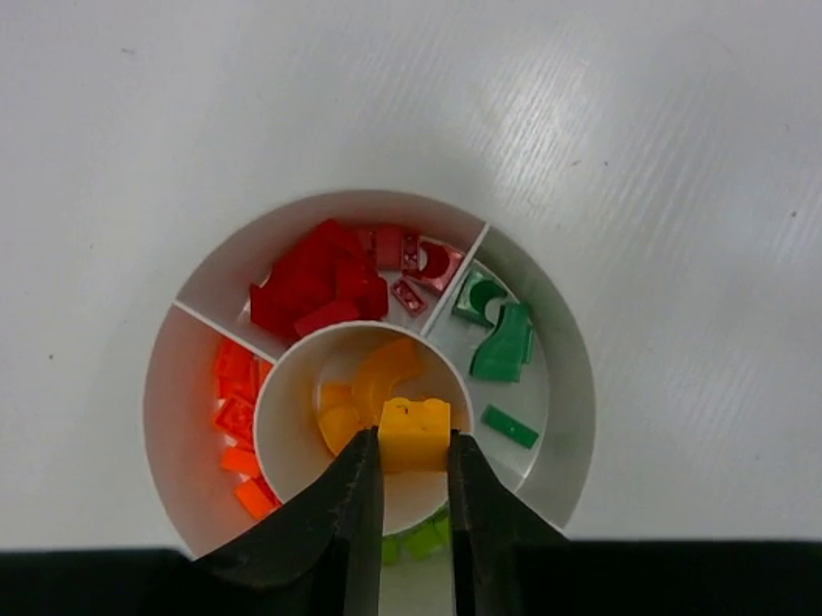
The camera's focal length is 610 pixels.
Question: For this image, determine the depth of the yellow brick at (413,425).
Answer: 13.7cm

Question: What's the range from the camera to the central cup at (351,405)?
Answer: 20.8cm

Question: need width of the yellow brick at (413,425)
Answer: 1.5cm

